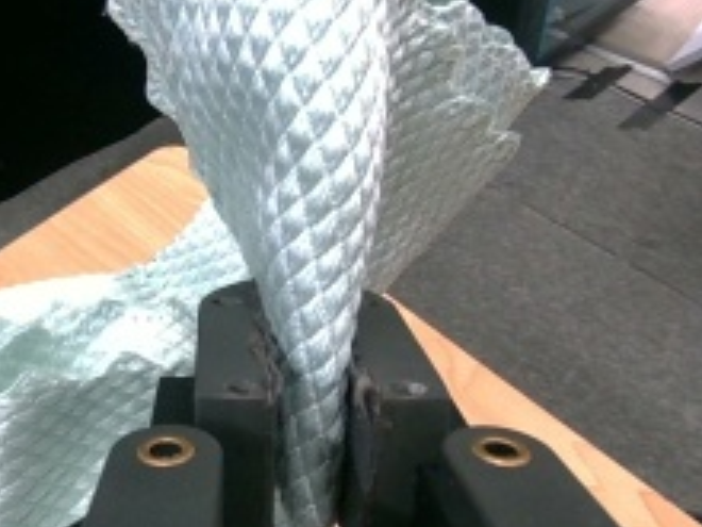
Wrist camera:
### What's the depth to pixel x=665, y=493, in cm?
106.2cm.

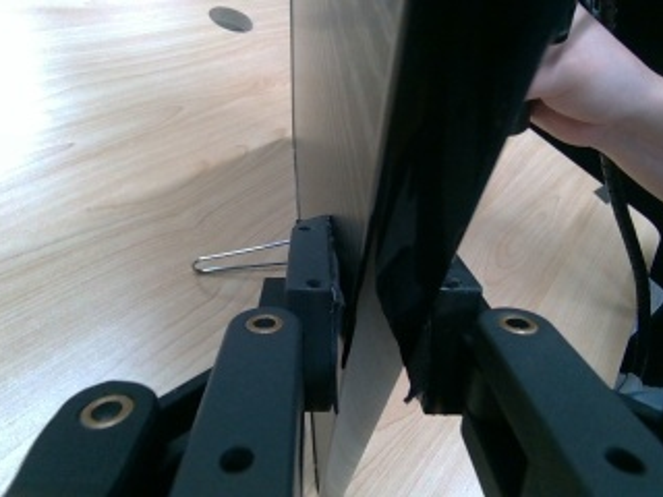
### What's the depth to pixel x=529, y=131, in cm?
59.2cm.

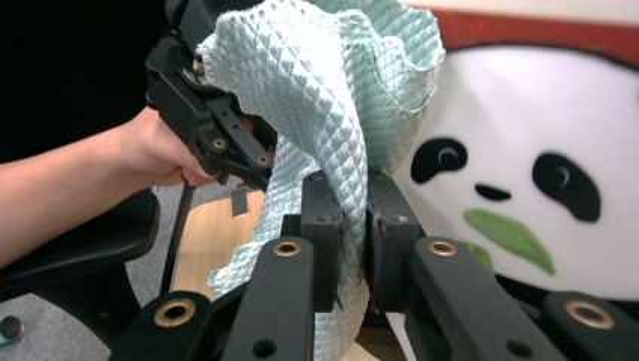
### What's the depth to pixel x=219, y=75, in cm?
9.1cm.

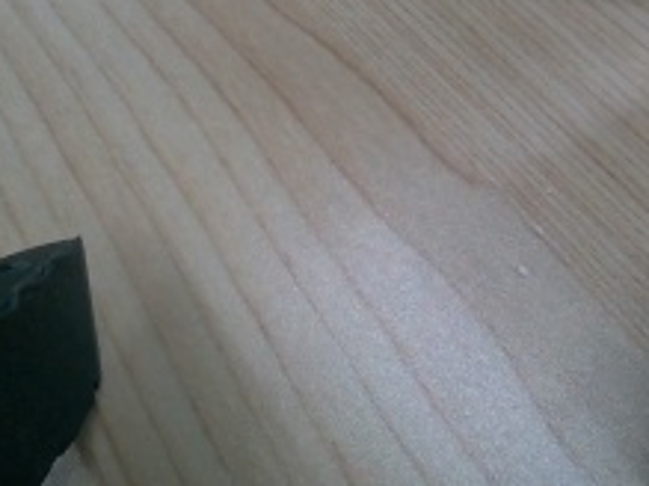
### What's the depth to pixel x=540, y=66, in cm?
11.6cm.

